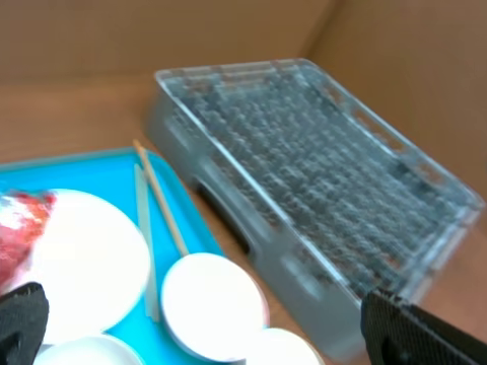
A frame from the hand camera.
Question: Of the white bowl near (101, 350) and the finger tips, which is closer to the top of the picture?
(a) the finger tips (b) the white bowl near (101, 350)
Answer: (a)

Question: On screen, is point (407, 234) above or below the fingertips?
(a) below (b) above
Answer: (b)

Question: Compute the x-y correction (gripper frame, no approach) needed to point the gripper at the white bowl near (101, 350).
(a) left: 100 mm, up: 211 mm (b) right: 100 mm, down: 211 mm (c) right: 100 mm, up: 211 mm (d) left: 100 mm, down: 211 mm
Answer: (d)

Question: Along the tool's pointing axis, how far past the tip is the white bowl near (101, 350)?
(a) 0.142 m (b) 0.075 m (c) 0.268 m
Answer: (a)

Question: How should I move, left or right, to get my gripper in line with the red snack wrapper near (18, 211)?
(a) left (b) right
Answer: (a)

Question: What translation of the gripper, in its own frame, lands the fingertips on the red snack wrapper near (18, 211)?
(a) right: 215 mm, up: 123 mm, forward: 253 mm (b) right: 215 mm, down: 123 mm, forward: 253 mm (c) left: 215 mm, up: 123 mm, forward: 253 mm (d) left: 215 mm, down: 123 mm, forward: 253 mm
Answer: (d)

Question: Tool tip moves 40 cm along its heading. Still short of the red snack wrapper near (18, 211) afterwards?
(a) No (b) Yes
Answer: (a)

